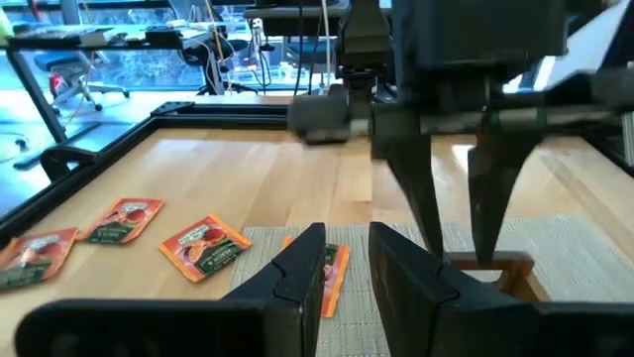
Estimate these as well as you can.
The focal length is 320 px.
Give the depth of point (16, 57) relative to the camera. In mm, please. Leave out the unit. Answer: 2081
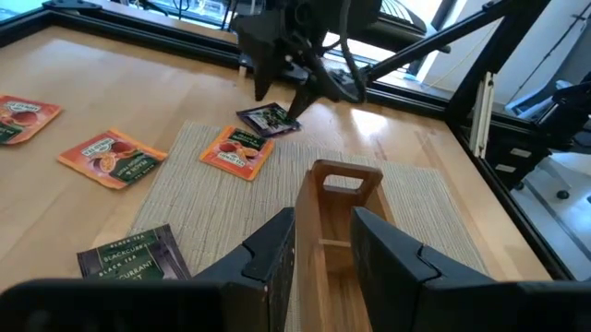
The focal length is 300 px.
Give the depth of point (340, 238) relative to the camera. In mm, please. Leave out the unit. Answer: 300
